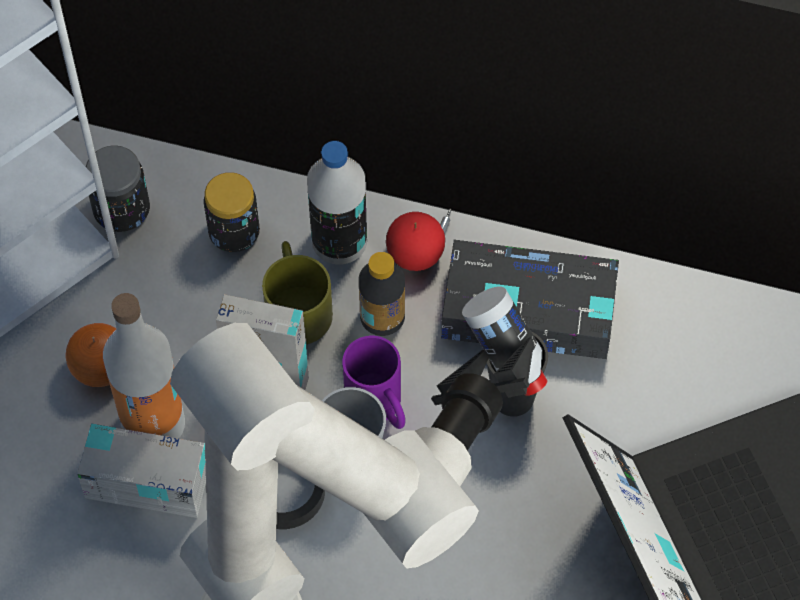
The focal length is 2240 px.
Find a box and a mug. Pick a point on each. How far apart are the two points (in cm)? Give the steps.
Box: pixel (143, 470), depth ≈ 258.1 cm
Mug: pixel (376, 373), depth ≈ 271.6 cm
Difference across the image ≈ 28.7 cm
Depth difference = 271.6 - 258.1 = 13.5 cm
Straight-line distance = sqrt(difference across the image^2 + depth difference^2) = sqrt(28.7^2 + 13.5^2) = 31.7 cm
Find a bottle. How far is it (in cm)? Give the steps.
Position in the image: (382, 295)
Edges: (359, 294), (404, 294)
Apparent span = 404 - 359 = 45 px
Actual span ≈ 5.4 cm
Depth = focal length * actual span / apparent span = 2240 * 5.4 / 45 = 268.8 cm
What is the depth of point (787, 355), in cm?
273.0
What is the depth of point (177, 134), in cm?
344.5
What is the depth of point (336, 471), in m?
2.125
